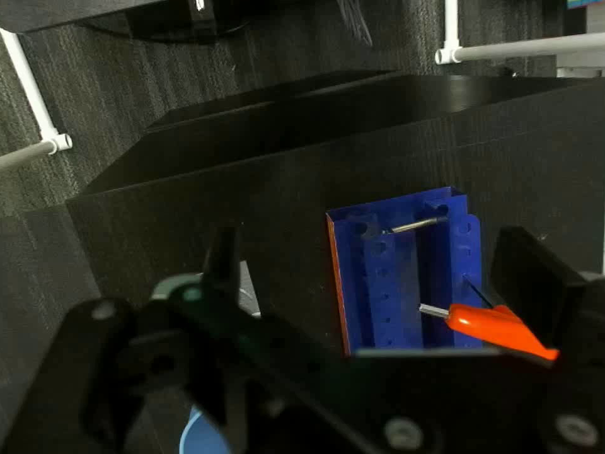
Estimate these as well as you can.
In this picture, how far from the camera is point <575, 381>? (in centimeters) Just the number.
8.1
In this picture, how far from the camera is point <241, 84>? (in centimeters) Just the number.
128.7
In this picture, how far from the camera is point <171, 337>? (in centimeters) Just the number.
10.4
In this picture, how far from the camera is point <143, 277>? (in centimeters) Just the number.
41.3
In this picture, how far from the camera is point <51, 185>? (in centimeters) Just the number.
132.0
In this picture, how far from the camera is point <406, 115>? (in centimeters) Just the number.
45.4
